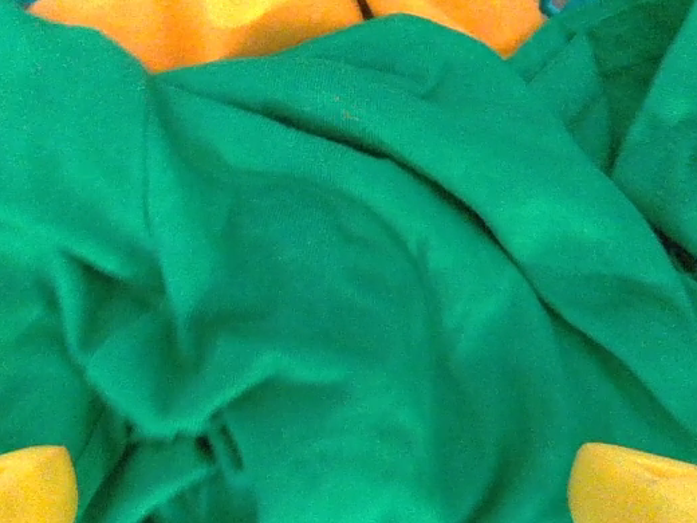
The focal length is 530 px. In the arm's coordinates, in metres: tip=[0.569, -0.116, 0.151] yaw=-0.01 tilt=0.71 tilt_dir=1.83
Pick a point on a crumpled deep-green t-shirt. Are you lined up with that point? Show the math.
Crumpled deep-green t-shirt: at (326, 315)
Where the gripper would land if lowered straight down: (346, 453)
Gap right in the image ≈ -0.004 m
Gap up in the image ≈ 0.032 m
Image right, in the arm's axes = (cos(yaw), sin(yaw)) = (cos(-0.01), sin(-0.01)) = (1.000, -0.010)
Image up, in the arm's axes = (-sin(yaw), cos(yaw)) = (0.010, 1.000)
Move = gap right × image right + gap up × image up = -0.004 × (1.000, -0.010) + 0.032 × (0.010, 1.000) = (-0.004, 0.032) m
Target = tip + move = (0.569, -0.116) + (-0.004, 0.032) = (0.565, -0.084) m
Distance to move = √((-0.004)² + 0.032²) = 0.032 m
Lined up (within 0.02 m)? 0.032 ≥ 0.02, so no
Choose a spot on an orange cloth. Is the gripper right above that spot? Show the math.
Orange cloth: at (220, 2)
Where the gripper would land if lowered straight down: (346, 453)
Gap right in the image ≈ -0.027 m
Gap up in the image ≈ 0.110 m
Image right, in the arm's axes = (cos(yaw), sin(yaw)) = (cos(-0.01), sin(-0.01)) = (1.000, -0.010)
Image up, in the arm's axes = (-sin(yaw), cos(yaw)) = (0.010, 1.000)
Move = gap right × image right + gap up × image up = -0.027 × (1.000, -0.010) + 0.110 × (0.010, 1.000) = (-0.026, 0.110) m
Target = tip + move = (0.569, -0.116) + (-0.026, 0.110) = (0.543, -0.006) m
Distance to move = √((-0.026)² + 0.110²) = 0.113 m
Lined up (within 0.02 m)? 0.113 ≥ 0.02, so no
